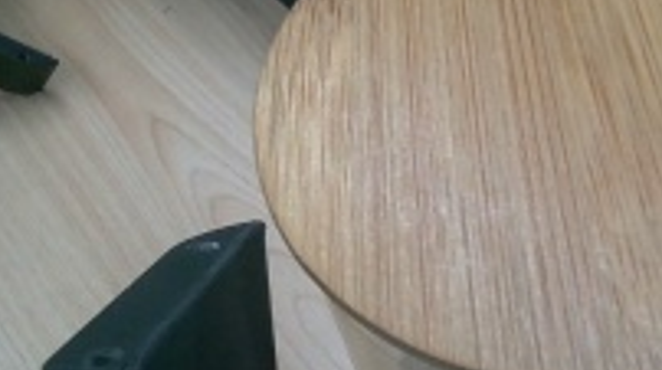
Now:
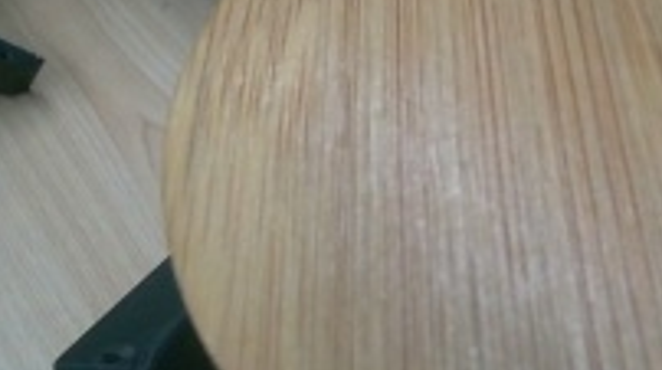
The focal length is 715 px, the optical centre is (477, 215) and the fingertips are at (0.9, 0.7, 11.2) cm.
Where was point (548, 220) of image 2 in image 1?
[511, 171]
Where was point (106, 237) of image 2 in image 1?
[121, 223]
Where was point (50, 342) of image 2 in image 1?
[74, 317]
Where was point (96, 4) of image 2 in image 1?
[102, 8]
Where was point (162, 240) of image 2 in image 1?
[174, 223]
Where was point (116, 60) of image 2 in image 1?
[123, 60]
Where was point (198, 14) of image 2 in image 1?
[200, 19]
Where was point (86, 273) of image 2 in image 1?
[105, 256]
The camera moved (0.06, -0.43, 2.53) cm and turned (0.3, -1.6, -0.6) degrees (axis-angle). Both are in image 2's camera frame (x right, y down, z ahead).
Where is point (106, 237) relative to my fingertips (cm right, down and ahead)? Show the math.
Match in image 1: (121, 223)
Lens distortion: small
Without the rotation = (121, 223) rotated by (-0.3, 1.6, 0.6) degrees = (145, 223)
Disparity in x = 145 - 106 = 39 px
Pixels from centre = 145 - 477 = -332 px
Depth = (focal length * move right - pixels from centre * move ahead) / disparity = (715 * 0.06 - (-332) * 2.53) / 39 = (42.9 - (-839.96)) / 39 = 882.86 / 39 = 22.6 cm
Right of the camera = (x - centre x) * depth / focal length = (106 - 477) * 22.6 / 715 = -11.7 cm
Down from the camera = (y - centre y) * depth / focal length = (237 - 215) * 22.6 / 715 = 0.7 cm
From the fingertips = (right, down, depth) - fingertips = (-11.7, 0.7, 22.6) - (0.9, 0.7, 11.2) = (-12.6, 0.0, 11.4) cm
Between the fingers? no
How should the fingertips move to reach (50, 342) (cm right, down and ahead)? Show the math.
Match in image 1: (74, 317)
Lens distortion: small
Without the rotation = (74, 317) rotated by (-0.3, 1.6, 0.6) degrees = (99, 315)
Disparity in x = 99 - 50 = 49 px
Pixels from centre = 99 - 477 = -378 px
Depth = (focal length * move right - pixels from centre * move ahead) / disparity = (715 * 0.06 - (-378) * 2.53) / 49 = (42.9 - (-956.34)) / 49 = 999.24 / 49 = 20.4 cm
Right of the camera = (x - centre x) * depth / focal length = (50 - 477) * 20.4 / 715 = -12.2 cm
Down from the camera = (y - centre y) * depth / focal length = (342 - 215) * 20.4 / 715 = 3.6 cm
From the fingertips = (right, down, depth) - fingertips = (-12.2, 3.6, 20.4) - (0.9, 0.7, 11.2) = (-13.1, 2.9, 9.2) cm
Between the fingers? no
